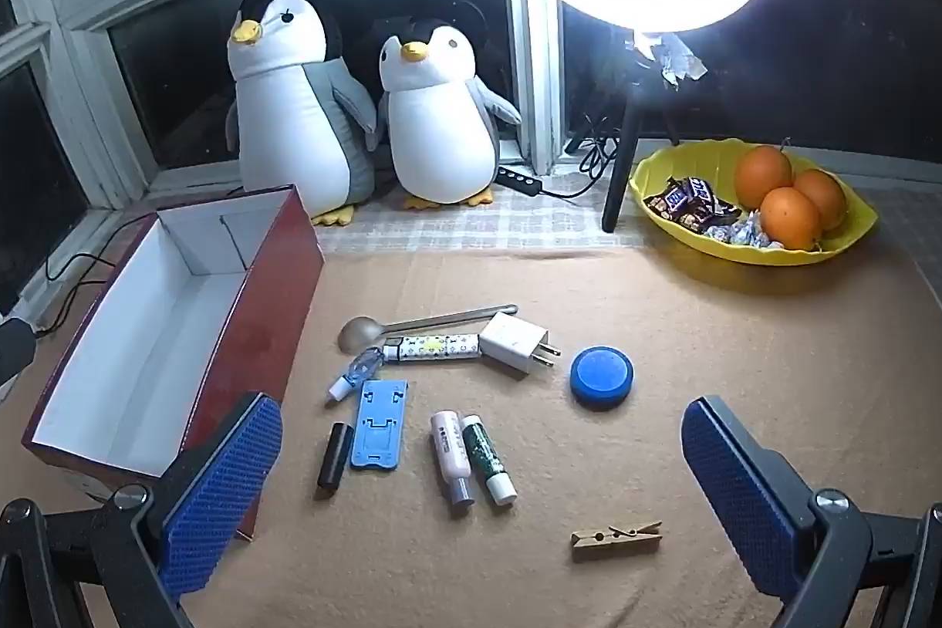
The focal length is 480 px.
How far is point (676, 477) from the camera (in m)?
0.297
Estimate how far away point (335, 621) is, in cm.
23.7
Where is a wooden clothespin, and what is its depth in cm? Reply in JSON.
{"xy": [642, 535], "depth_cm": 26.2}
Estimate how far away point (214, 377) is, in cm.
27.9
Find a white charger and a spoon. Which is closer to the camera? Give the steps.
White charger: pixel (514, 341), depth ~ 38.1 cm
Spoon: pixel (359, 334), depth ~ 42.5 cm
Comparison: 38.1 < 42.5
Answer: white charger
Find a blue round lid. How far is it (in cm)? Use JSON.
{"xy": [599, 369], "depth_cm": 36.2}
